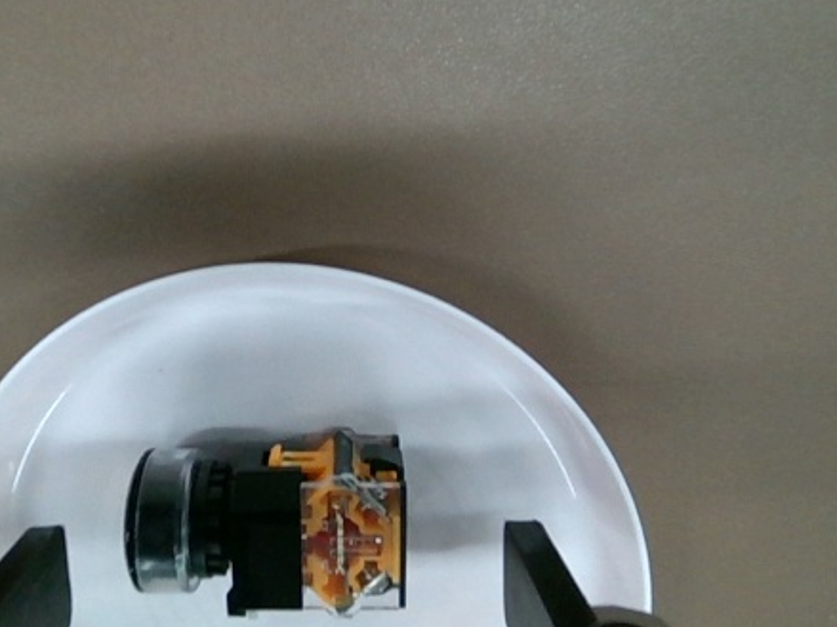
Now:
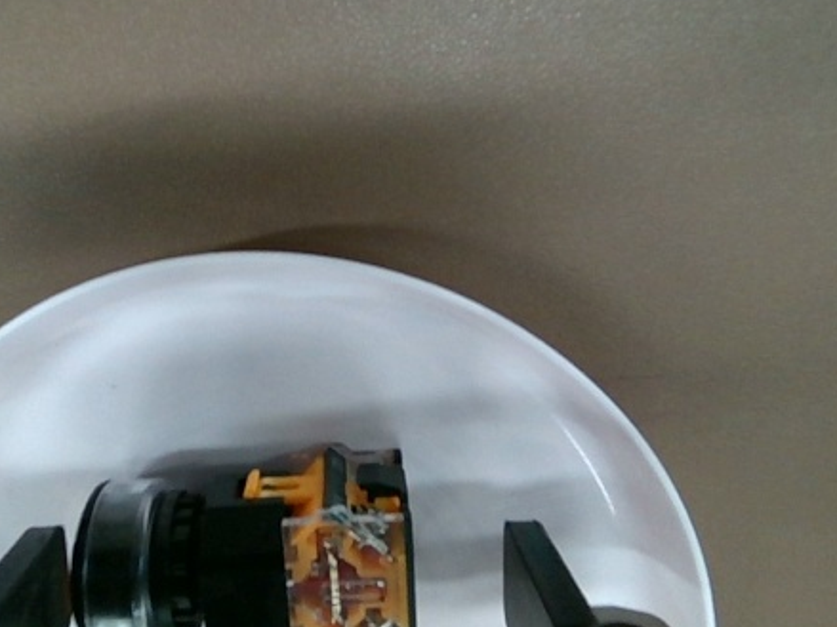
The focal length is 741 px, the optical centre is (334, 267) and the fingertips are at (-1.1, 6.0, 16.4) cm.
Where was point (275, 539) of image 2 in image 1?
[293, 500]
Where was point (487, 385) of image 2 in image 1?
[473, 383]
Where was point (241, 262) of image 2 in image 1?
[274, 271]
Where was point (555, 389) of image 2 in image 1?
[529, 389]
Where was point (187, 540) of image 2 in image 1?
[220, 498]
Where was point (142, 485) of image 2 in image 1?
[182, 453]
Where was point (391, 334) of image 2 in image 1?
[395, 336]
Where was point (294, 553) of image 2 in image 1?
[309, 511]
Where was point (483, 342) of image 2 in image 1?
[471, 347]
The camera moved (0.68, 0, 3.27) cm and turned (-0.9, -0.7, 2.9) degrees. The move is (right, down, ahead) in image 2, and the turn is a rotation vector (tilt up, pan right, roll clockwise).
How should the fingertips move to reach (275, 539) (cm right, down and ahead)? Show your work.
In image 1: (293, 500)
Lens distortion: small
Corrected for the turn = (293, 500) rotated by (0.9, 0.7, -2.9) degrees = (314, 489)
Disparity in y = 489 - 539 = -50 px
Pixels from centre = 489 - 267 = 222 px
Depth = (focal length · move down - pixels from centre · move ahead) / disparity = (741 · 0 - 222 · 3.27) / (-50) = (0 - 725.94) / (-50) = -725.94 / (-50) = 14.5 cm
Right of the camera = (x - centre x) · depth / focal length = (275 - 334) · 14.5 / 741 = -1.2 cm
Down from the camera = (y - centre y) · depth / focal length = (539 - 267) · 14.5 / 741 = 5.3 cm
From the fingertips = (right, down, depth) - fingertips = (-1.2, 5.3, 14.5) - (-1.1, 6.0, 16.4) = (-0.1, -0.7, -1.9) cm
Would closing now pinch that exact spot? yes
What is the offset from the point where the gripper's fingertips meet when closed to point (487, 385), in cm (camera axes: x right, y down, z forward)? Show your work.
In image 1: (473, 383)
Lens distortion: small
Corrected for the turn = (473, 383) rotated by (0.9, 0.7, -2.9) degrees = (487, 364)
Disparity in y = 364 - 385 = -21 px
Pixels from centre = 364 - 267 = 97 px
Depth = (focal length · move down - pixels from centre · move ahead) / disparity = (741 · 0 - 97 · 3.27) / (-21) = (0 - 317.19) / (-21) = -317.19 / (-21) = 15.1 cm
Right of the camera = (x - centre x) · depth / focal length = (487 - 334) · 15.1 / 741 = 3.1 cm
Down from the camera = (y - centre y) · depth / focal length = (385 - 267) · 15.1 / 741 = 2.4 cm
From the fingertips = (right, down, depth) - fingertips = (3.1, 2.4, 15.1) - (-1.1, 6.0, 16.4) = (4.2, -3.6, -1.3) cm
Would closing now pinch that exact spot? no
